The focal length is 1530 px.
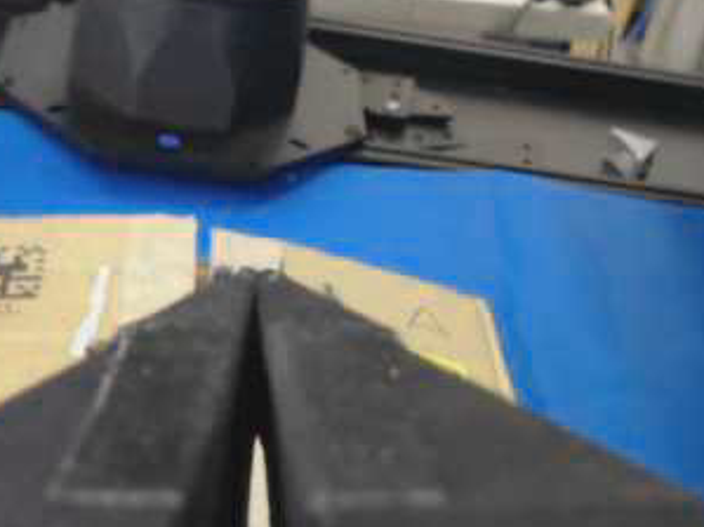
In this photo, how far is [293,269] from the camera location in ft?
1.671

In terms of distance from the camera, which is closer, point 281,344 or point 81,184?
point 281,344

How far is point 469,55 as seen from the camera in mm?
1009

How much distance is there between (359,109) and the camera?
891 millimetres

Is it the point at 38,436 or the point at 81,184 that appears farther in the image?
the point at 81,184

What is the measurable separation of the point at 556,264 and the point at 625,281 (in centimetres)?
3.6

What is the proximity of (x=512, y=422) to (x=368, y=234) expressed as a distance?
2.191 ft

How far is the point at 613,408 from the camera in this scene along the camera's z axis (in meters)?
0.692

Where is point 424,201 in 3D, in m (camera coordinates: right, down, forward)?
(0.039, -0.033, 0.822)

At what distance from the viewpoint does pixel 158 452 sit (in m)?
0.101

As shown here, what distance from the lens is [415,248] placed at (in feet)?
2.555

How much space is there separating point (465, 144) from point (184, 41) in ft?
0.693

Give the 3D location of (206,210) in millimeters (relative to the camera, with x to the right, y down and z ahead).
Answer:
(-74, -27, 770)

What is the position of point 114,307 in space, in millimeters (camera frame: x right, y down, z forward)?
(-73, 13, 464)

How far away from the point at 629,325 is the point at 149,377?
25.58 inches

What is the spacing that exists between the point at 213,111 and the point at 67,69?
103 mm

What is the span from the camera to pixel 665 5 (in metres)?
3.702

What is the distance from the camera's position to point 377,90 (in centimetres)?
95.2

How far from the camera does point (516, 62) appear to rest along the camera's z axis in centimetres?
101.2

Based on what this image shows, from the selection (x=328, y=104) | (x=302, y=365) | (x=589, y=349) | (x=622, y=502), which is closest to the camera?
(x=622, y=502)

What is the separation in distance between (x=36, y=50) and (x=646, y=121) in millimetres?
397

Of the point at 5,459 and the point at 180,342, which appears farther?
the point at 180,342

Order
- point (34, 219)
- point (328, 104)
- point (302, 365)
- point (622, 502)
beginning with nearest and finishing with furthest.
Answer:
1. point (622, 502)
2. point (302, 365)
3. point (34, 219)
4. point (328, 104)
